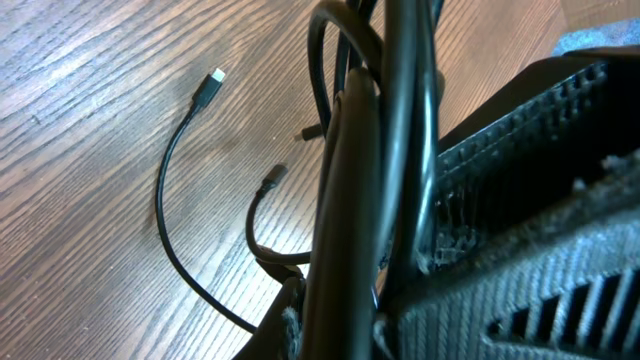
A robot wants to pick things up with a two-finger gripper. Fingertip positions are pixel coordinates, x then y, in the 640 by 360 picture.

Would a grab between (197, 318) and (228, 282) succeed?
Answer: Yes

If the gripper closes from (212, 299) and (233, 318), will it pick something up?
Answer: No

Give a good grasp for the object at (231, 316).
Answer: [[211, 322], [235, 296]]

